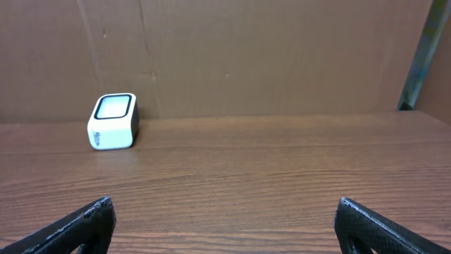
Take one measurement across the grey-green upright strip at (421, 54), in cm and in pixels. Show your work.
Actual span ≈ 4.9 cm
Opposite edges: (415, 52), (432, 58)
Span in the image = sqrt((432 - 415)^2 + (58 - 52)^2) = 18 px
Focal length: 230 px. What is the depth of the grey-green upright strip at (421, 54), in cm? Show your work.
Depth = focal length * actual span / span in the image = 230 * 4.9 / 18 = 62.6 cm
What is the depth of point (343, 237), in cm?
8.8
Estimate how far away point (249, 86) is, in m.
0.611
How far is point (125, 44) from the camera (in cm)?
56.4
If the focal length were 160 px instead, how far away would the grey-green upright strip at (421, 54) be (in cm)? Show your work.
Depth = focal length * actual span / span in the image = 160 * 4.9 / 18 = 43.6 cm
